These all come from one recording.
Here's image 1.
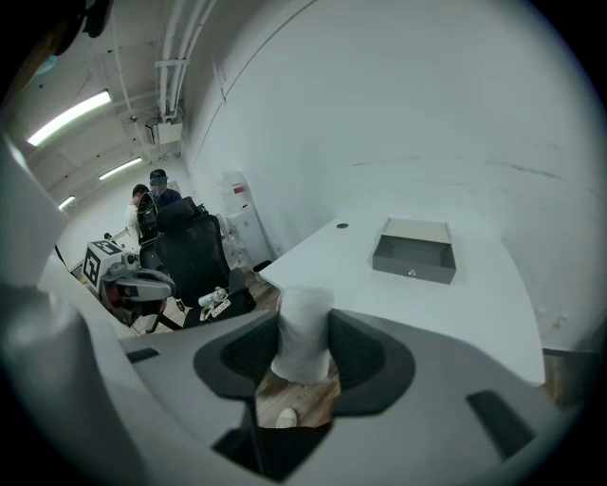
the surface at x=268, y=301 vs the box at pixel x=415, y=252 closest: box at pixel x=415, y=252
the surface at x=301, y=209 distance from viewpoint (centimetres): 103.9
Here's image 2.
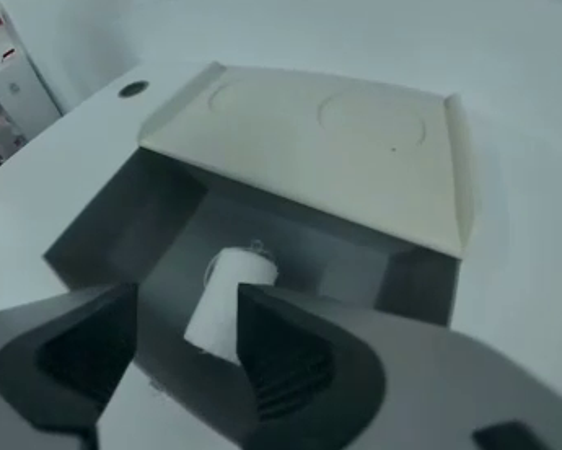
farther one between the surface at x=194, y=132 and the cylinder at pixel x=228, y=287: surface at x=194, y=132
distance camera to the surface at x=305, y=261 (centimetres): 19.1
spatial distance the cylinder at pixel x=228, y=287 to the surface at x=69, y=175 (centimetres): 28.0
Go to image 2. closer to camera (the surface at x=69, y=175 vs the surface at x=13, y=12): surface at x=69, y=175
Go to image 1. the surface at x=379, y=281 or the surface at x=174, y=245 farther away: surface at x=174, y=245
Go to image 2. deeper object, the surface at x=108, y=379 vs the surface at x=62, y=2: surface at x=62, y=2
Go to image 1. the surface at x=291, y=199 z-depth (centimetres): 105.9
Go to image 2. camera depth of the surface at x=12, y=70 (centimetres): 54.0
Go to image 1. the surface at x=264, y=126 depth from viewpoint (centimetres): 87.5
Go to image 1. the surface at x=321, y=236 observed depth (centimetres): 70.3
